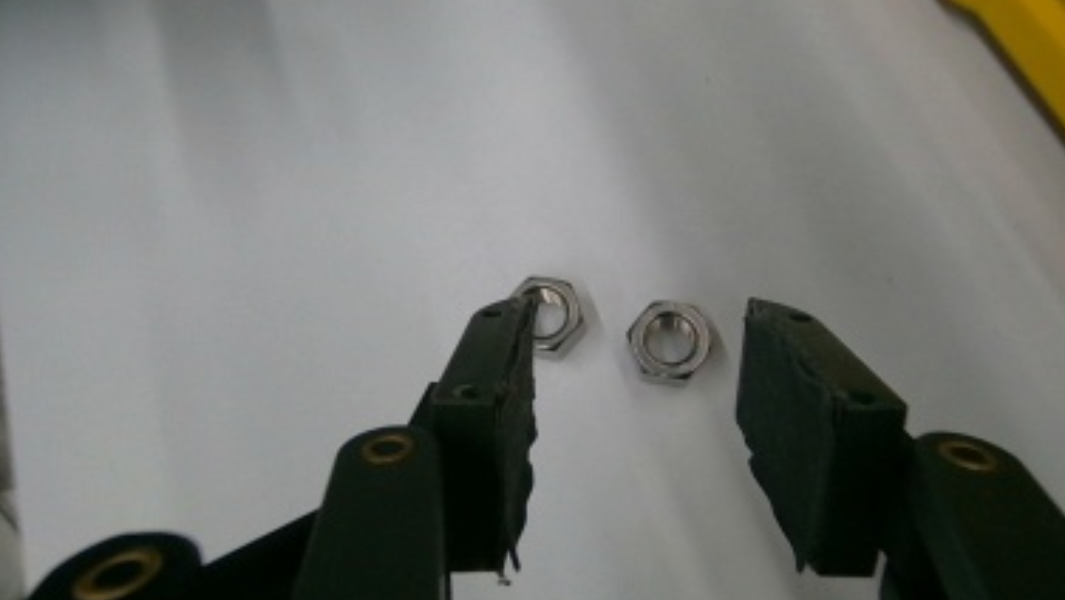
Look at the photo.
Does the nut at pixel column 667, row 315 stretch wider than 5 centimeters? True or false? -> false
